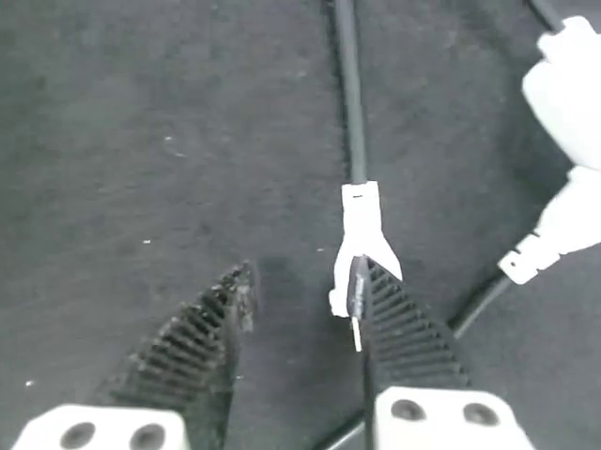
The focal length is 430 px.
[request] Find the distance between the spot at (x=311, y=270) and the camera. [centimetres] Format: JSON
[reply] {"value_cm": 13.2}
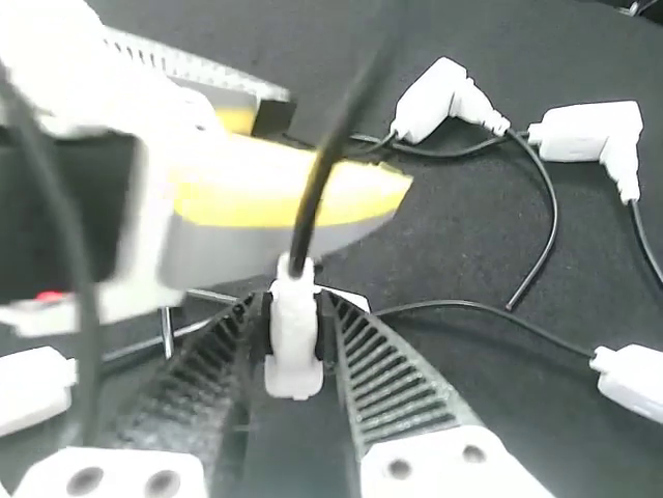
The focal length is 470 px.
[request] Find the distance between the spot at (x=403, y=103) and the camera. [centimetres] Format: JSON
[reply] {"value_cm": 28.8}
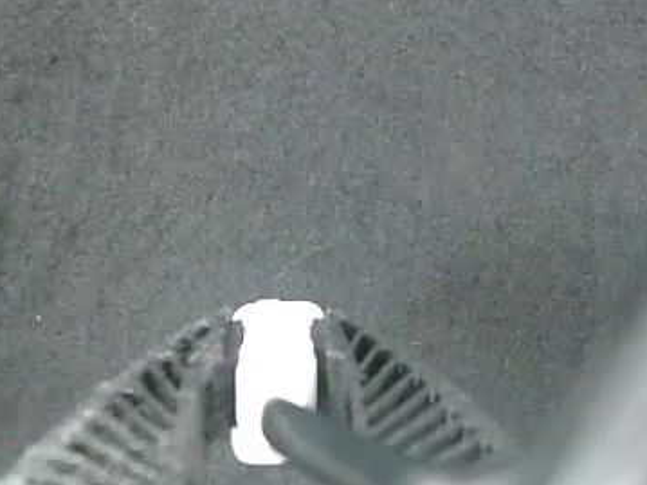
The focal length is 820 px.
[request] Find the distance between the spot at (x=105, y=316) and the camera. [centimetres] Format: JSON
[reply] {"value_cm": 19.4}
